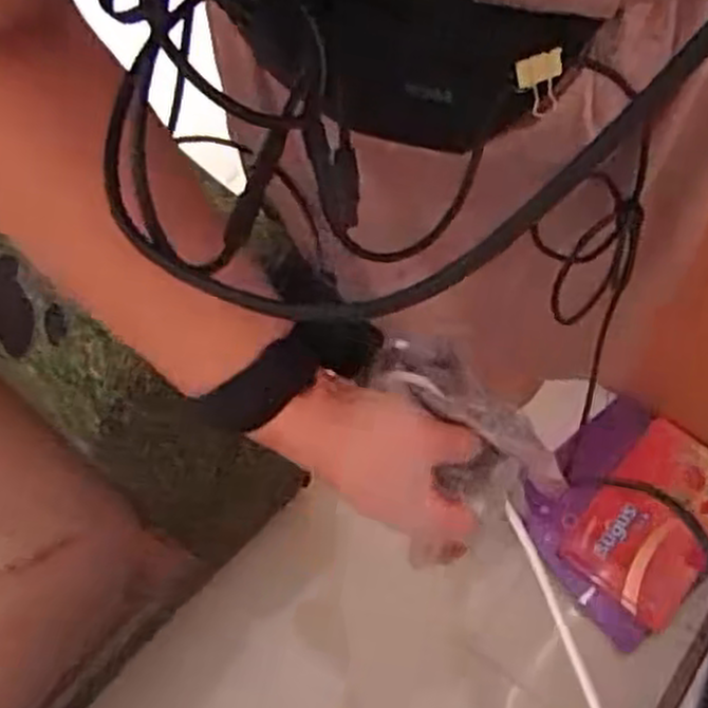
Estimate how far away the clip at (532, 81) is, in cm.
41.4
